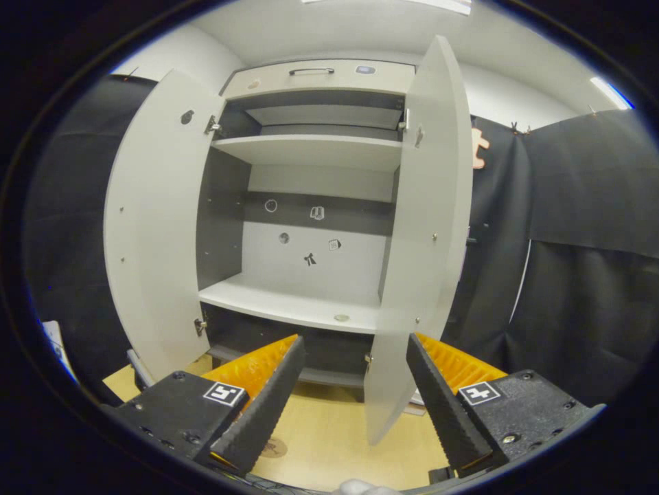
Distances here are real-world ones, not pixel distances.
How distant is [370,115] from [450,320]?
1057 millimetres

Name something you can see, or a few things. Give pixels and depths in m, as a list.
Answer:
- cabinet shelves (296, 306): 0.571 m

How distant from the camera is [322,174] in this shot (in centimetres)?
69.3

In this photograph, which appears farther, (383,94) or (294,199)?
(294,199)

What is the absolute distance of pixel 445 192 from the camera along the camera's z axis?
0.185m

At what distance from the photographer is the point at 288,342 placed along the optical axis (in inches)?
5.38

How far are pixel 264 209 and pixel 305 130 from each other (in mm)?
345

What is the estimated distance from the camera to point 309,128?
65.9 centimetres

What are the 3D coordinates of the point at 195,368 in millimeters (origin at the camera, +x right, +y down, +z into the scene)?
(-512, 491, 579)

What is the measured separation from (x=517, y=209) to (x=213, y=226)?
1268mm

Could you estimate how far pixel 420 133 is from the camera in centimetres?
27.1

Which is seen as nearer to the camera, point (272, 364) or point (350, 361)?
point (272, 364)

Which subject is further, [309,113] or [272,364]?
[309,113]

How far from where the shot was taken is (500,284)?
2.715 feet

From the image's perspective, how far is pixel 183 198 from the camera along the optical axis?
1.349 ft

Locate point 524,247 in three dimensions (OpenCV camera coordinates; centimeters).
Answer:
(95.1, -0.6, 76.8)

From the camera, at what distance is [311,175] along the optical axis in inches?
27.51

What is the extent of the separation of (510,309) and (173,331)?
1384mm
